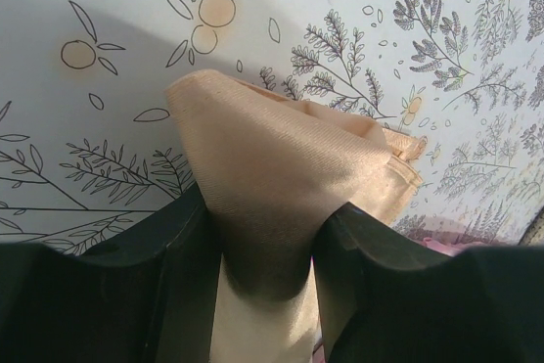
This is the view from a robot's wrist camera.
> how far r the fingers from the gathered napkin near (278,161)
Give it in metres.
Approximately 0.049 metres.
